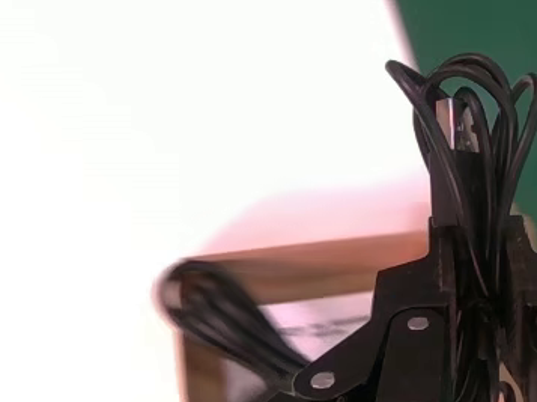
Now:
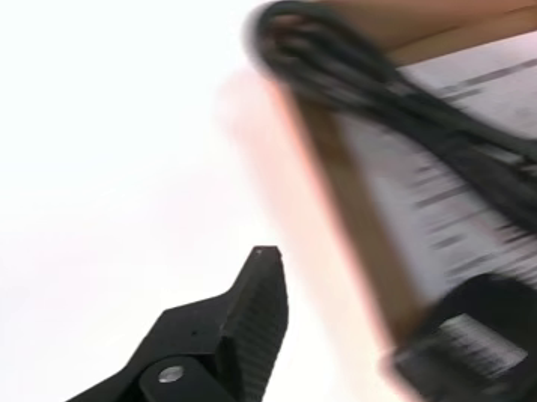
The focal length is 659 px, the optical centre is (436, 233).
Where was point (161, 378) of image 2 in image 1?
on the gripper
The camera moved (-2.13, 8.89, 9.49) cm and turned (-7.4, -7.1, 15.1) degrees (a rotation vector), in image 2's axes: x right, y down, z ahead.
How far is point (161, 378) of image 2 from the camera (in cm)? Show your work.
In image 1: it moves with the camera, so can't triangulate
Depth ≈ 10.1 cm
